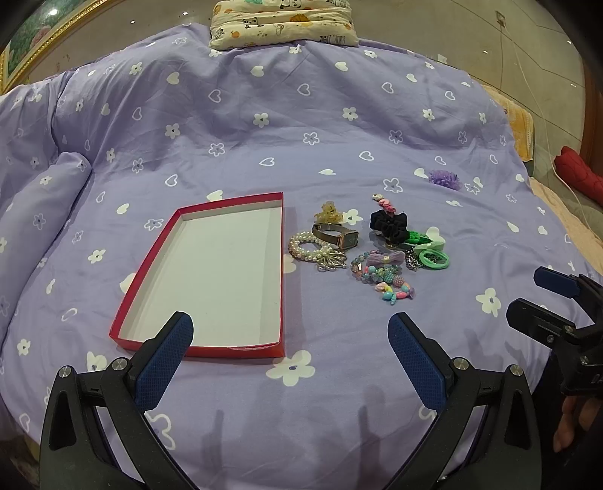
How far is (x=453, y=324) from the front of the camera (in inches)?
7.50

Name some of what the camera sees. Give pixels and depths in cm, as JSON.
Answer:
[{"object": "empty red tray", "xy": [222, 271], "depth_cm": 30.5}]

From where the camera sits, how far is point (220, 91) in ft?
1.58

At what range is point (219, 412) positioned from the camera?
146mm

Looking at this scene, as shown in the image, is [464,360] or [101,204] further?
[101,204]

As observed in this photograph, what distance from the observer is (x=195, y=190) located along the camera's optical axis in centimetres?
47.7

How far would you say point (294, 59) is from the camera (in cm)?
49.5

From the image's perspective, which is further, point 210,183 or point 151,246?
point 210,183

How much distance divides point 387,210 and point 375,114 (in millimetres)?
354

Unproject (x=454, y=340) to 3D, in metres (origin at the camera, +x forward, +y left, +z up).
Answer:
(0.177, -0.164, -0.092)

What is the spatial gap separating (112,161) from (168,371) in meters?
0.72

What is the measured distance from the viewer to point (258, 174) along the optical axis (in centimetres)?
48.8

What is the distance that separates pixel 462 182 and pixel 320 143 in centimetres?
38.5

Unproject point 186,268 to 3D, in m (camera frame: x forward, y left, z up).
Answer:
(0.316, 0.152, -0.030)

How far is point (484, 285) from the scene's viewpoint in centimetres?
22.1

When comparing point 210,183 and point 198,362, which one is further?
point 210,183

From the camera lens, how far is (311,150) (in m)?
0.54

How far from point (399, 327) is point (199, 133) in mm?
610
